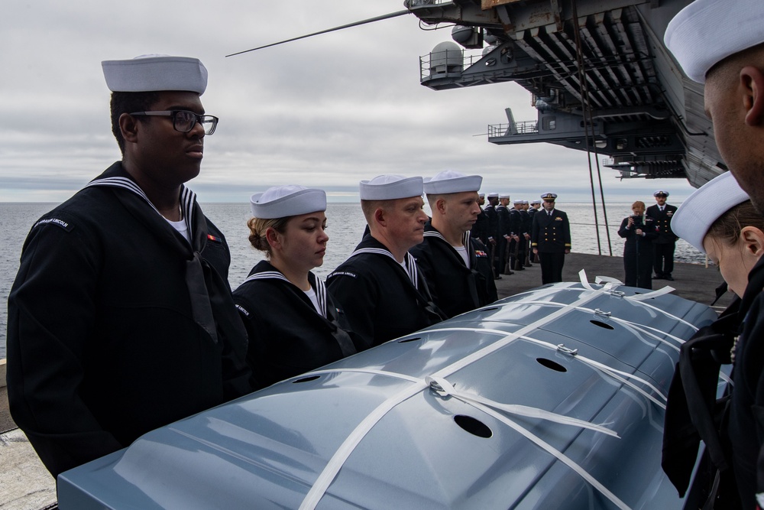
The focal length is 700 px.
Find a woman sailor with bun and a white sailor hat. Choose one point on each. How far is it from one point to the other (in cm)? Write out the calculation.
Woman sailor with bun: at (289, 288), depth ≈ 238.9 cm
White sailor hat: at (155, 74), depth ≈ 187.7 cm
Gap in the image plane ≈ 66.8 cm
Depth gap = 238.9 − 187.7 = 51.2 cm
Total distance = √(gap in the image plane² + depth gap²) = √(66.8² + 51.2²) = 84.2 cm
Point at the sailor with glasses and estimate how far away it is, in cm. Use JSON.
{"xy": [127, 284], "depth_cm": 175.5}
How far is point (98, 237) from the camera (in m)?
1.734
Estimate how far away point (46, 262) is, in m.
1.645
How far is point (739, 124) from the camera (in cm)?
112.5
